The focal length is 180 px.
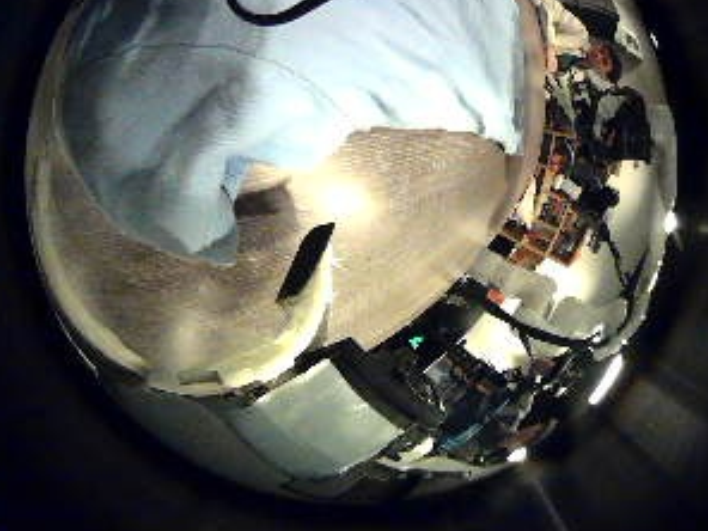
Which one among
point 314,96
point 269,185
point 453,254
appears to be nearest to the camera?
point 314,96

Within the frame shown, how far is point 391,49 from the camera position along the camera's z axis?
3.9 centimetres

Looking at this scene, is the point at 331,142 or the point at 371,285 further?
the point at 371,285

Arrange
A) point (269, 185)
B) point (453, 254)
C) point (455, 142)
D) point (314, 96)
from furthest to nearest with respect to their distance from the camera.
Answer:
point (453, 254) → point (455, 142) → point (269, 185) → point (314, 96)

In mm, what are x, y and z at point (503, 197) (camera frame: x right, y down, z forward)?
(287, -96, 269)

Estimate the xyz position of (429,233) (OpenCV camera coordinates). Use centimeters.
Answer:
(6.9, -2.6, 16.2)

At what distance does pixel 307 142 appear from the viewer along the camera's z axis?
0.179 feet

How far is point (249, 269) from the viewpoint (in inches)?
3.56

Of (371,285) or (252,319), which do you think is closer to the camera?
(252,319)

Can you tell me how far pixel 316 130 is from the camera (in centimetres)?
5.2

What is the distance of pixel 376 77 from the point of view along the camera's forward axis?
0.151 ft

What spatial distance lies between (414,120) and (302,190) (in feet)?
0.226

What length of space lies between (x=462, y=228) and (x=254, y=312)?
0.749ft

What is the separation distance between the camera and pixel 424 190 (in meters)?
0.121

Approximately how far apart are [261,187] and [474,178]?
202 millimetres

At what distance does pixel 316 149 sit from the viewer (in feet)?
0.192

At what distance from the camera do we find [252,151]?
0.164 feet

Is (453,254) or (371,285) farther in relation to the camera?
(453,254)

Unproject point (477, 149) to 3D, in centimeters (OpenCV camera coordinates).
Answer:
(12.6, -10.0, 13.1)

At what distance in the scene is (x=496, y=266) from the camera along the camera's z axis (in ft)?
1.411

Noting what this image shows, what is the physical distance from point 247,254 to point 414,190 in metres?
0.110

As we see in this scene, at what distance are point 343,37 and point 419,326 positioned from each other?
0.579 metres

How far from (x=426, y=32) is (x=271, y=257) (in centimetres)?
15.5
